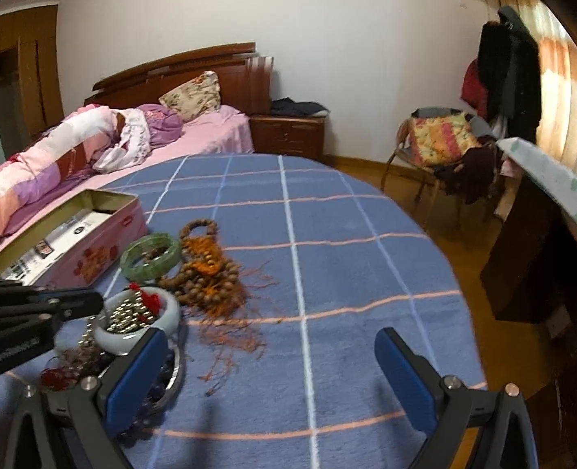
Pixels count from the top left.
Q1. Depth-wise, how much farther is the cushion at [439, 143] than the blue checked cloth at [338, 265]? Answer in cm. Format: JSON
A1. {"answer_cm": 89.6}

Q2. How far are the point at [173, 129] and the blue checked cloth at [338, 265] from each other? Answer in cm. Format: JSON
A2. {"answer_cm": 131.0}

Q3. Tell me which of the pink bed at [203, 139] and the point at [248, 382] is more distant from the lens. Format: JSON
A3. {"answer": "pink bed at [203, 139]"}

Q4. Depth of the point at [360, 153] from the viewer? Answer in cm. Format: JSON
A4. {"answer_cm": 206.0}

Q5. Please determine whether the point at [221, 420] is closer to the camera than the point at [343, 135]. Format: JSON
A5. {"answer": true}

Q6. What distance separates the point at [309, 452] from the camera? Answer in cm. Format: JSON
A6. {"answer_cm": 9.5}

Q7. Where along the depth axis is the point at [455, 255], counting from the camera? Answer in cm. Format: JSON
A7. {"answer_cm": 118.7}

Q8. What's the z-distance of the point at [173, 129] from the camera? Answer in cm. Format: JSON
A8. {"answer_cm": 117.9}

